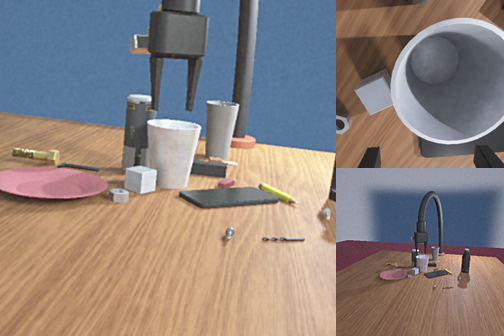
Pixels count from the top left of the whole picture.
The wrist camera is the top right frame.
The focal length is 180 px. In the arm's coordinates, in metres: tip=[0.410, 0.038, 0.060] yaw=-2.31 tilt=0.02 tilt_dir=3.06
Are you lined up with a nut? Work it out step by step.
Nut: pixel (337, 126)
Going straight down, the gripper lands at: (419, 108)
Gap right in the image ≈ -0.104 m
Gap up in the image ≈ -0.055 m
Image right, in the arm's axes = (cos(yaw), sin(yaw)) = (cos(-2.31), sin(-2.31)) = (-0.674, -0.739)
Image up, in the arm's axes = (-sin(yaw), cos(yaw)) = (0.739, -0.674)
Move = gap right · image right + gap up · image up = -0.104 · (-0.674, -0.739) + (-0.055) · (0.739, -0.674) = (0.029, 0.114) m
Goal = tip + move = (0.410, 0.038) + (0.029, 0.114) = (0.439, 0.152) m
Distance to move = √(0.029² + 0.114²) = 0.118 m
Lined up (within 0.02 m)? 0.118 ≥ 0.02, so no
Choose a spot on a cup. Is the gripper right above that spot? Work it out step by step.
Cup: pixel (457, 80)
Going straight down, the gripper lands at: (419, 108)
Gap right in the image ≈ 0.045 m
Gap up in the image ≈ 0.010 m
Image right, in the arm's axes = (cos(yaw), sin(yaw)) = (cos(-2.31), sin(-2.31)) = (-0.674, -0.739)
Image up, in the arm's axes = (-sin(yaw), cos(yaw)) = (0.739, -0.674)
Move = gap right · image right + gap up · image up = 0.045 · (-0.674, -0.739) + 0.010 · (0.739, -0.674) = (-0.023, -0.040) m
Goal = tip + move = (0.410, 0.038) + (-0.023, -0.040) = (0.387, -0.002) m
Distance to move = √((-0.023)² + (-0.040)²) = 0.046 m
Lined up (within 0.02 m)? 0.046 ≥ 0.02, so no
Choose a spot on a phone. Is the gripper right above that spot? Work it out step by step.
Phone: pixel (496, 139)
Going straight down, the gripper lands at: (419, 108)
Gap right in the image ≈ 0.112 m
Gap up in the image ≈ -0.082 m
Image right, in the arm's axes = (cos(yaw), sin(yaw)) = (cos(-2.31), sin(-2.31)) = (-0.674, -0.739)
Image up, in the arm's axes = (-sin(yaw), cos(yaw)) = (0.739, -0.674)
Move = gap right · image right + gap up · image up = 0.112 · (-0.674, -0.739) + (-0.082) · (0.739, -0.674) = (-0.136, -0.027) m
Goal = tip + move = (0.410, 0.038) + (-0.136, -0.027) = (0.274, 0.011) m
Distance to move = √((-0.136)² + (-0.027)²) = 0.139 m
Lined up (within 0.02 m)? 0.139 ≥ 0.02, so no
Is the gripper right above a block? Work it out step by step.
Block: pixel (375, 92)
Going straight down, the gripper lands at: (419, 108)
Gap right in the image ≈ -0.044 m
Gap up in the image ≈ 0.003 m
Image right, in the arm's axes = (cos(yaw), sin(yaw)) = (cos(-2.31), sin(-2.31)) = (-0.674, -0.739)
Image up, in the arm's axes = (-sin(yaw), cos(yaw)) = (0.739, -0.674)
Move = gap right · image right + gap up · image up = -0.044 · (-0.674, -0.739) + 0.003 · (0.739, -0.674) = (0.032, 0.030) m
Goal = tip + move = (0.410, 0.038) + (0.032, 0.030) = (0.442, 0.068) m
Distance to move = √(0.032² + 0.030²) = 0.044 m
Lined up (within 0.02 m)? 0.044 ≥ 0.02, so no
